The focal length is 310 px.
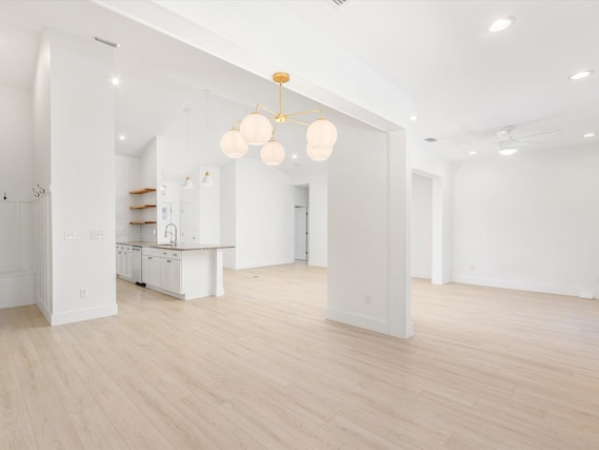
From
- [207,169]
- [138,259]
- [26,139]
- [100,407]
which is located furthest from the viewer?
[207,169]

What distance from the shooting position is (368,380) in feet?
8.97

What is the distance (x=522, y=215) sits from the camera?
696 centimetres

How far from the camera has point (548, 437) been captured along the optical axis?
2.07 metres

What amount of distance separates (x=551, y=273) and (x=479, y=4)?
638cm

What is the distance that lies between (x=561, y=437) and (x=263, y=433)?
6.41ft

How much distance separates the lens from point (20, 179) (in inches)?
210

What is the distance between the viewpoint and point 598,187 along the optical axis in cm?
621

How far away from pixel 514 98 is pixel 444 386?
12.1ft

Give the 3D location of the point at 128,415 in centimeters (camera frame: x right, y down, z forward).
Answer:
(-120, 134, 214)

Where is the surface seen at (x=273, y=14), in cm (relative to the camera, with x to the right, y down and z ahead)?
(-20, -155, 227)

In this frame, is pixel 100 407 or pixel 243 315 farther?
pixel 243 315

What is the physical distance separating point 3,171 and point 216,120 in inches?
163

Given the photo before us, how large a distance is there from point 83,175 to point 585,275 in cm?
910

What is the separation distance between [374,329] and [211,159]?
24.6 ft

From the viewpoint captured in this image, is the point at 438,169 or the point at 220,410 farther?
the point at 438,169

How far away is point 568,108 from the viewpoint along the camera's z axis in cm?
441

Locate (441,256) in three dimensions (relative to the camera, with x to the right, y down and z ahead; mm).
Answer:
(3380, 754, 7481)

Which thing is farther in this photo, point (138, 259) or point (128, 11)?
point (138, 259)

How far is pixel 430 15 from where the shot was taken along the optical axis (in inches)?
98.5

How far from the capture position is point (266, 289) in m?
6.64

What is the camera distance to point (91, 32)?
147 inches

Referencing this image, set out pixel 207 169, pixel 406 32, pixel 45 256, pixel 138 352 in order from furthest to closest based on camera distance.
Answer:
pixel 207 169 → pixel 45 256 → pixel 138 352 → pixel 406 32
